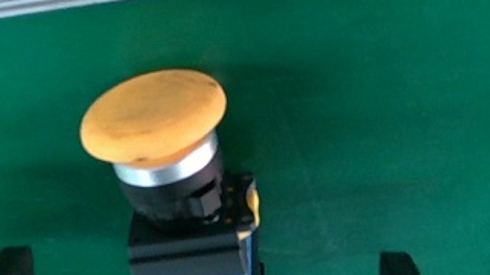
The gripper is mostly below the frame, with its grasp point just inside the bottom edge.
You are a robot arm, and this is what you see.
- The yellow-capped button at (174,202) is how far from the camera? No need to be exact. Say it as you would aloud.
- fifteen centimetres
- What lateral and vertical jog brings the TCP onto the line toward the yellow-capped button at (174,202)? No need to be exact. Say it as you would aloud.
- left: one centimetre / up: two centimetres
